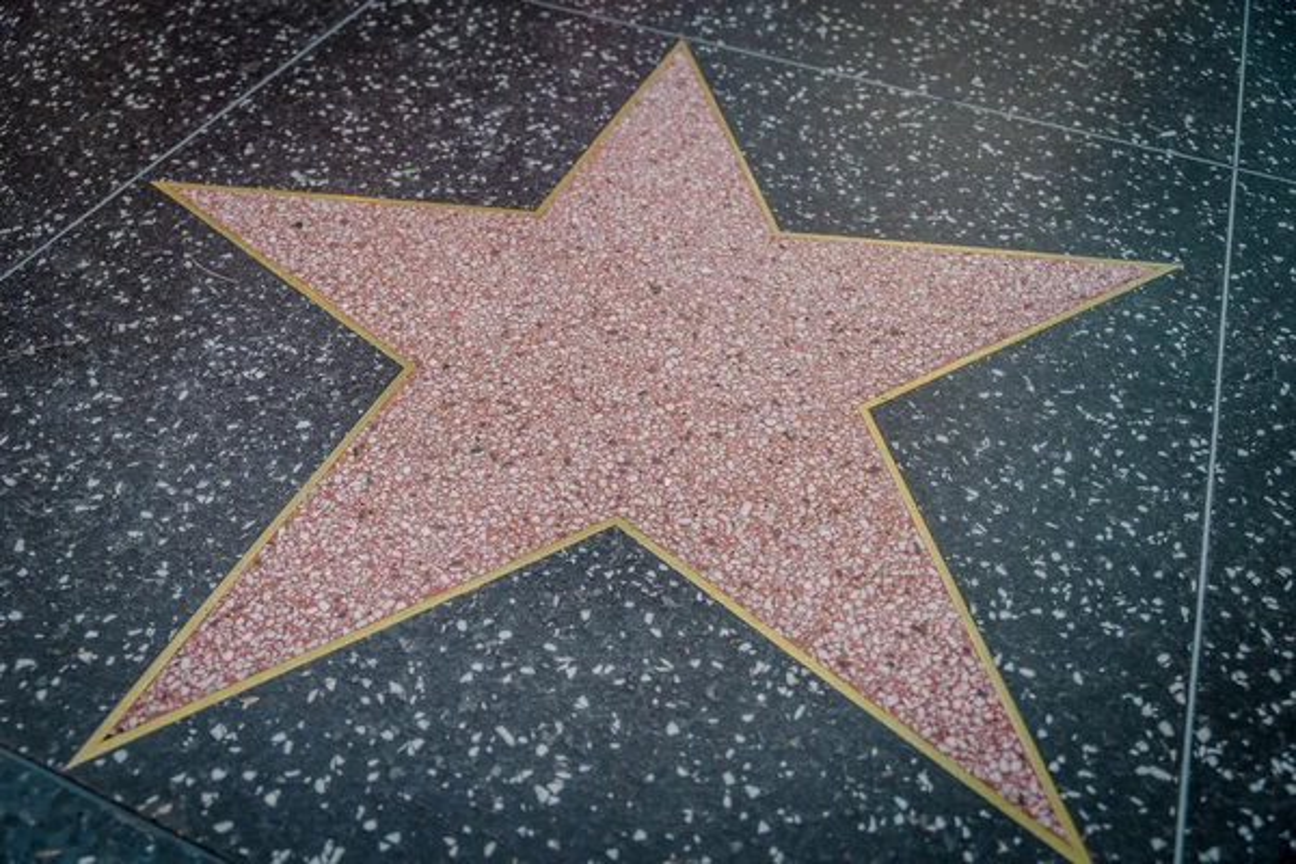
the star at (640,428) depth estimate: 1.017 m
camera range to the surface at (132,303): 1.090 m
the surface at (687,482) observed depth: 0.986 m
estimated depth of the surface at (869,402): 1.035 m
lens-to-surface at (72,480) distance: 0.986 m
